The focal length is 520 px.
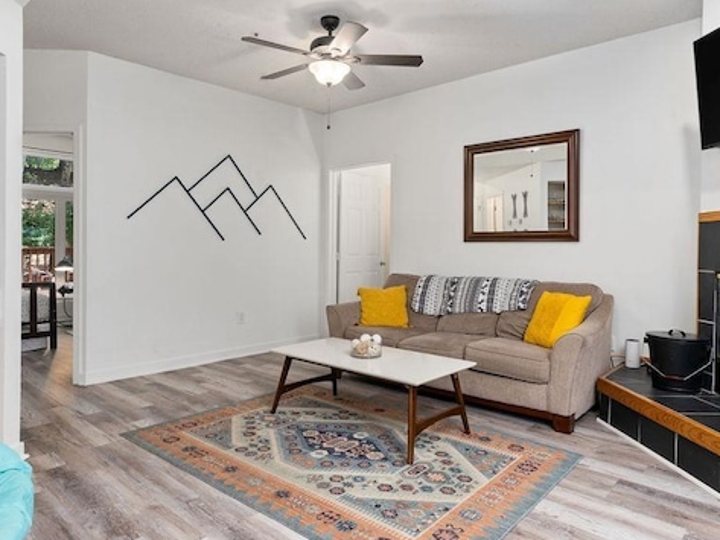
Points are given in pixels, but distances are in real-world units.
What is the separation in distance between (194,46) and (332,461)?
3273 mm

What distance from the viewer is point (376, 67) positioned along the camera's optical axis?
4.55 m

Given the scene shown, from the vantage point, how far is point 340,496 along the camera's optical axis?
243cm

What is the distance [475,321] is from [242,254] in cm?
247

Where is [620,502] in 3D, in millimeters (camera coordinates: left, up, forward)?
(-1176, -1051, 2403)

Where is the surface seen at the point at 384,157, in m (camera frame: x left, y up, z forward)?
(-0.26, 1.20, 5.53)

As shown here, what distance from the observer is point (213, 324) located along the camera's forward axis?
5153mm

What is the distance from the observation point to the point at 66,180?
26.1ft

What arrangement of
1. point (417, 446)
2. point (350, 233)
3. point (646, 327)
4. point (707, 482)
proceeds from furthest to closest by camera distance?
point (350, 233) → point (646, 327) → point (417, 446) → point (707, 482)

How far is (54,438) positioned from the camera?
307cm

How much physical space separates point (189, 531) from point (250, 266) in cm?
354

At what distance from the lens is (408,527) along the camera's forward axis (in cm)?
218

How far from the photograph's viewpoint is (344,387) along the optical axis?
429cm

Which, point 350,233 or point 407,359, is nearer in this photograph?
point 407,359

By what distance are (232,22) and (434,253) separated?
9.05 ft

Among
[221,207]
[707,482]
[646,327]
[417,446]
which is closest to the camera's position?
[707,482]

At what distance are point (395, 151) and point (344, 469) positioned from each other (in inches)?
141

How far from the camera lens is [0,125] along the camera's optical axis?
8.63ft

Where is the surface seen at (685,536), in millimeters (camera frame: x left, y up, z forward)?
(-1298, -1061, 2129)

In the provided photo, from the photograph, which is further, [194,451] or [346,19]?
[346,19]

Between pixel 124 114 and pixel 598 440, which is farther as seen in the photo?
pixel 124 114

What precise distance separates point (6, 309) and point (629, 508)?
3.19 metres

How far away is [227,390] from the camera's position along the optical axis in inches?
163
